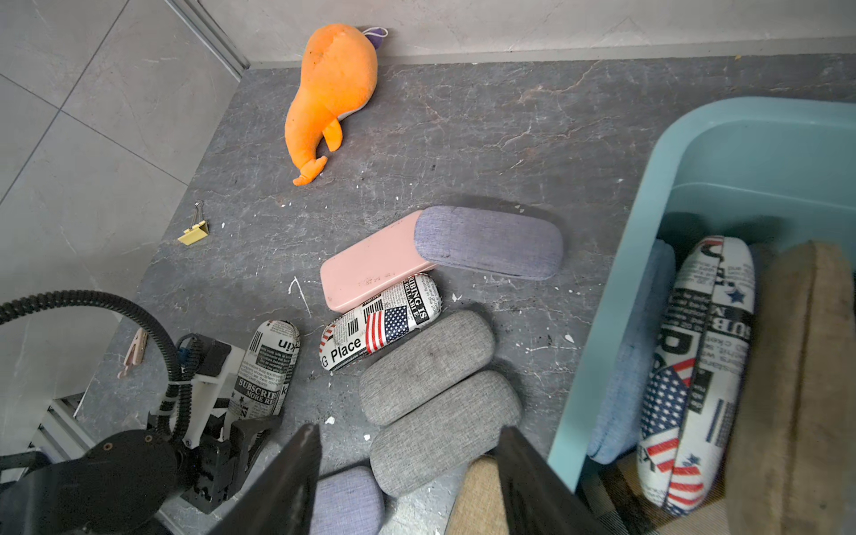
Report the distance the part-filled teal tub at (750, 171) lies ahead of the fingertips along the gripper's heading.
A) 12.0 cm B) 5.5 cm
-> A)
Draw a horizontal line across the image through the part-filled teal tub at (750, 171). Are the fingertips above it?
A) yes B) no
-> B)
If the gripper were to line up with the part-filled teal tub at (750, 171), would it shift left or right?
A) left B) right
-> B)
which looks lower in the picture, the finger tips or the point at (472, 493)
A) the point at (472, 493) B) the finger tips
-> A)
